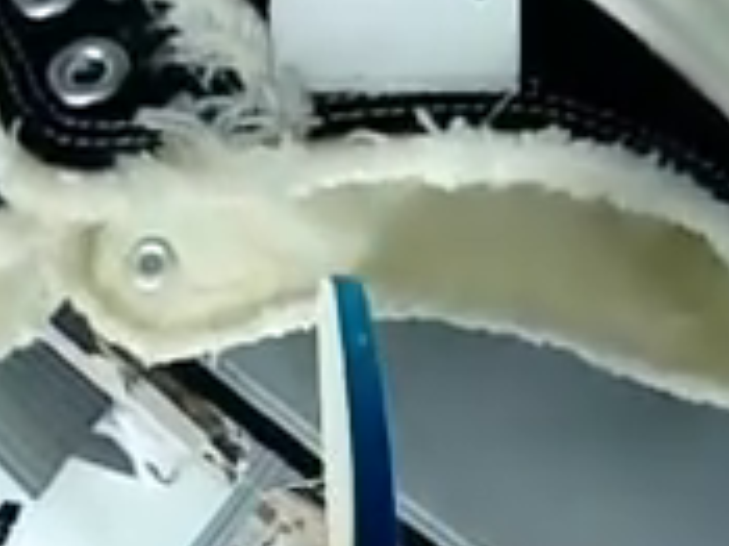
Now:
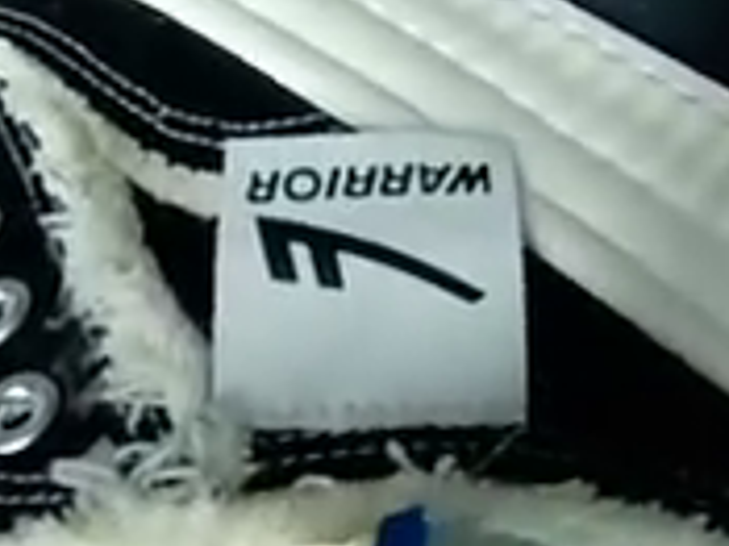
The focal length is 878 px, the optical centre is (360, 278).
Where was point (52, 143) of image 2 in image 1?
out of view
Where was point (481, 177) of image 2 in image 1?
out of view
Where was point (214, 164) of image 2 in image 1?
out of view
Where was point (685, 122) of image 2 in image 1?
out of view
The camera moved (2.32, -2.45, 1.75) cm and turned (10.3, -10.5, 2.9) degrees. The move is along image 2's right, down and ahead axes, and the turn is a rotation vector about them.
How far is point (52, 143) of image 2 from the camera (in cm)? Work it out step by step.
Match in image 1: out of view, so can't triangulate
Depth by eye ~ 12.2 cm
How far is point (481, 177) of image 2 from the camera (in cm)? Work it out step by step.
Match in image 1: out of view, so can't triangulate
Depth by eye ~ 10.2 cm
